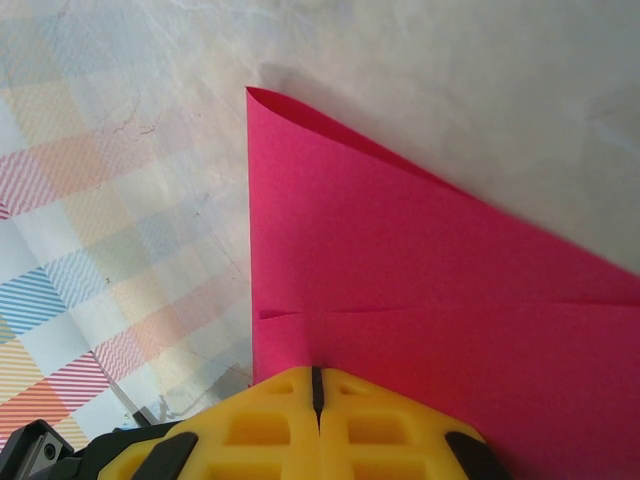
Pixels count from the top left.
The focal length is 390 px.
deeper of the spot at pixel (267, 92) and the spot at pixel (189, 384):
spot at pixel (189, 384)
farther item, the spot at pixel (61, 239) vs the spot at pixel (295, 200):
spot at pixel (61, 239)
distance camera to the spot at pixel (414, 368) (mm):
67
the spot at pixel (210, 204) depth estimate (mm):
94
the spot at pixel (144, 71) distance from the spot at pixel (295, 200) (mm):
50
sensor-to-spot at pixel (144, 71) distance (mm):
87
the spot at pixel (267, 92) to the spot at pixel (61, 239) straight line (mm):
303
